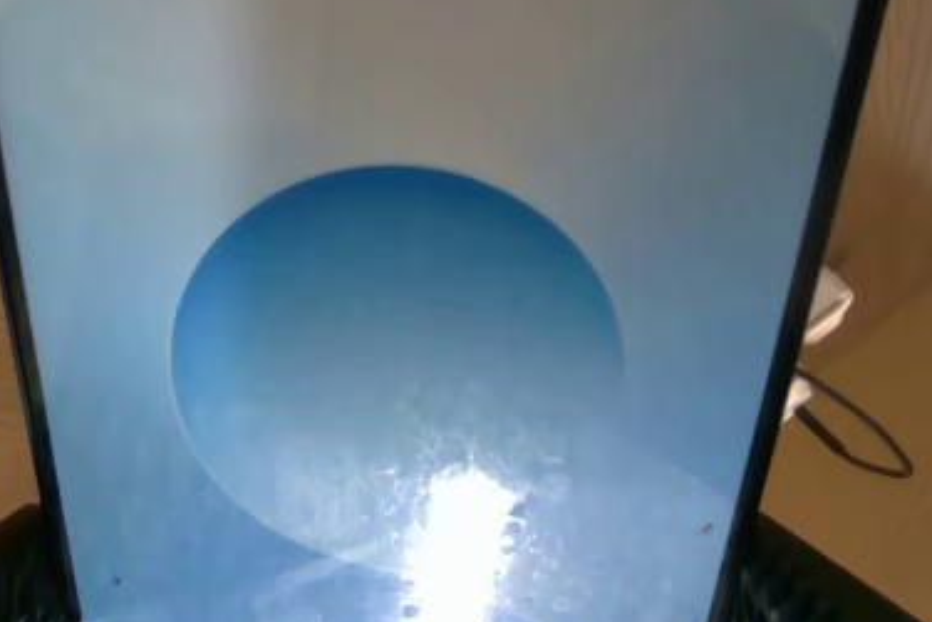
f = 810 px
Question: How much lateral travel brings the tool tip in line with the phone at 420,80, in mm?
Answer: Just about 3 millimetres right.

